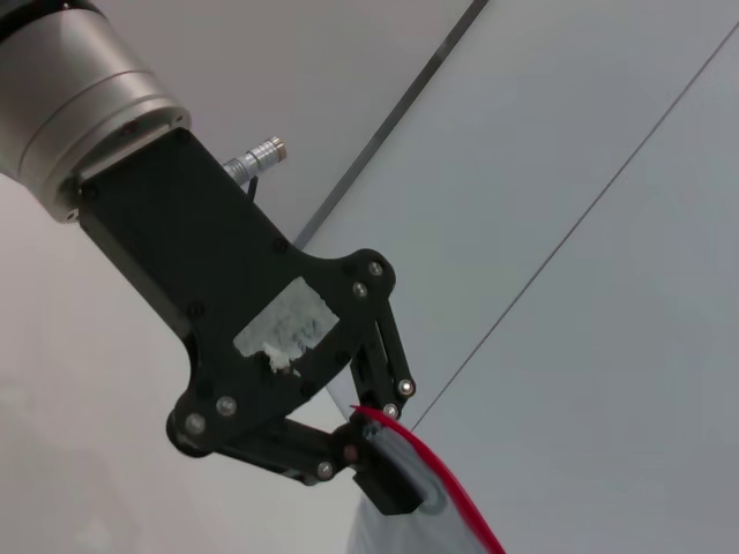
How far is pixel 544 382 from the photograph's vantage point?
1.969 feet

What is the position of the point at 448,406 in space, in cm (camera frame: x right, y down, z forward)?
(6.8, 12.2, 66.7)

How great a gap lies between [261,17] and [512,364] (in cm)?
50.5

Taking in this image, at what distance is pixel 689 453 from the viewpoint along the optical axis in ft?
1.608

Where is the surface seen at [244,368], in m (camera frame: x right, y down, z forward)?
(-0.036, 0.024, 0.189)

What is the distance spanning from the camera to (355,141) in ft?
3.246

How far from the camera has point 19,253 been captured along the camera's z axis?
458 mm

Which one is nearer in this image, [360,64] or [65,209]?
[65,209]

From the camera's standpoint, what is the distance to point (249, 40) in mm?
841

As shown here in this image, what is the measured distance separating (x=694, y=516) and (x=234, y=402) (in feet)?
1.306

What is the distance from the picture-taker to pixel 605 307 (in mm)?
589

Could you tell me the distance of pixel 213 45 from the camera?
2.703ft

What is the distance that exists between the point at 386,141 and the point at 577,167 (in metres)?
0.354

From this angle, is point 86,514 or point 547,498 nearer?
point 86,514

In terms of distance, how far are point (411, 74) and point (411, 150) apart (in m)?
0.127

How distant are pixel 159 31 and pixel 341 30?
0.733 ft

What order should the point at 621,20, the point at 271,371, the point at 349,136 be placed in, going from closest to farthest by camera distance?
the point at 271,371 → the point at 621,20 → the point at 349,136

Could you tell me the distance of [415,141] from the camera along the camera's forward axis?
91.8 centimetres

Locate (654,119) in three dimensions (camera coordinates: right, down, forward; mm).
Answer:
(251, -144, 639)

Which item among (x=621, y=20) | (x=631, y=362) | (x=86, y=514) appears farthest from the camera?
(x=621, y=20)

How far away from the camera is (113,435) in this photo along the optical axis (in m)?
0.372

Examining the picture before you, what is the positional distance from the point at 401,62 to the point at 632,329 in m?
0.541

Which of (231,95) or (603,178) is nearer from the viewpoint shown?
(603,178)
